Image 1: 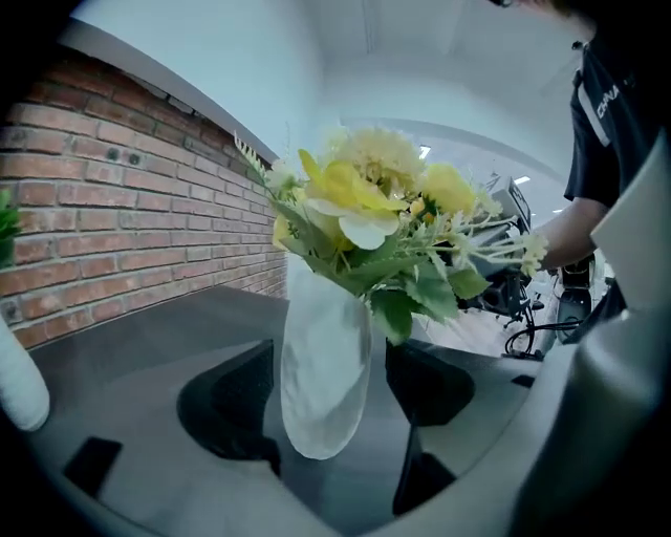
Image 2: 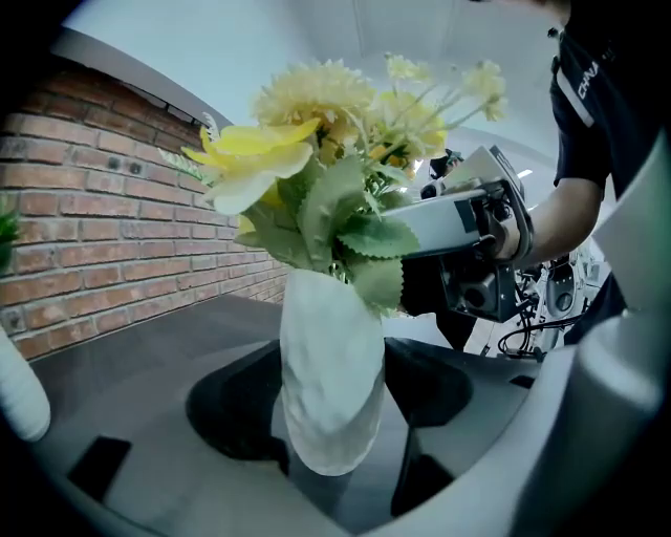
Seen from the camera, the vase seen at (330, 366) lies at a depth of 6.4 centimetres.
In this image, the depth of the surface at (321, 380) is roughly 6.4 centimetres.
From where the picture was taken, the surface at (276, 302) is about 104.8 centimetres away.
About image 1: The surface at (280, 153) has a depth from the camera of 74.2 centimetres.
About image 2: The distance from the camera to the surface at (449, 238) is 7.1 centimetres.
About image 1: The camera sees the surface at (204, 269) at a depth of 54.9 centimetres.
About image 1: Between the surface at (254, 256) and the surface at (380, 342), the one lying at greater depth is the surface at (254, 256).
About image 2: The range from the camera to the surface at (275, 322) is 43.0 centimetres.
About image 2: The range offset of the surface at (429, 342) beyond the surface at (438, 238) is 27.6 centimetres.
